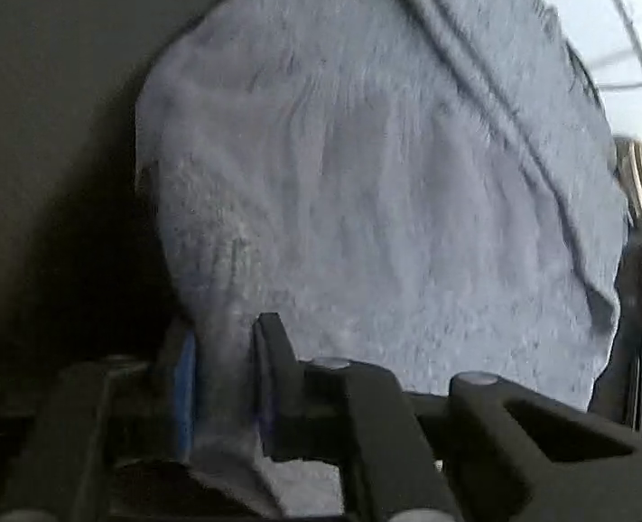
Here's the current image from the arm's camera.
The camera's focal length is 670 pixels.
The camera depth at the grey sweater @ column 386, row 162 is 0.27 m.
The camera sees the spot at pixel column 43, row 237 at a depth of 0.17 m.
Of the spot at pixel column 442, row 92 and the spot at pixel column 39, row 68, the more distant from the viewpoint is the spot at pixel column 442, row 92.
The distance between the lens and the spot at pixel column 608, row 49 is 0.58 m.
The spot at pixel column 415, row 340 lies at roughly 0.28 m from the camera.
